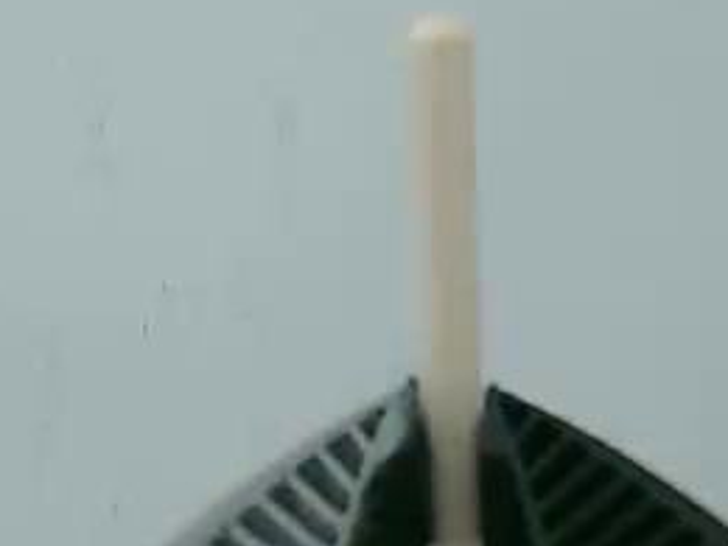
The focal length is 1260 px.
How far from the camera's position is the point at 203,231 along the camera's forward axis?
1.243 ft

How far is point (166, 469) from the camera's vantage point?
1.317 ft

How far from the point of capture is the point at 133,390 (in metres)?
0.393

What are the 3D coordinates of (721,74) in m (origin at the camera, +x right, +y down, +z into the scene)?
(0.108, -0.060, 0.372)

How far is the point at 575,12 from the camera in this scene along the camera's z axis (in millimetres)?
364

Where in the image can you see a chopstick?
(443, 219)

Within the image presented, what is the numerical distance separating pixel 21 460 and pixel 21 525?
0.83 inches

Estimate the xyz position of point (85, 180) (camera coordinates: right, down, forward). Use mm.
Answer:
(-77, -26, 372)

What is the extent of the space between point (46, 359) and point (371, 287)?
9.5 centimetres

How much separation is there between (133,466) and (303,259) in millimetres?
82

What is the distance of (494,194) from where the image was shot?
0.379 meters

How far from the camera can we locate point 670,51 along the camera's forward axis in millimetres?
369

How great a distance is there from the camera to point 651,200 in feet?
1.257

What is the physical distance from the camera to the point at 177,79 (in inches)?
14.34

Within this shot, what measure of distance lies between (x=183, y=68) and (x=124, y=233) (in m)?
0.051
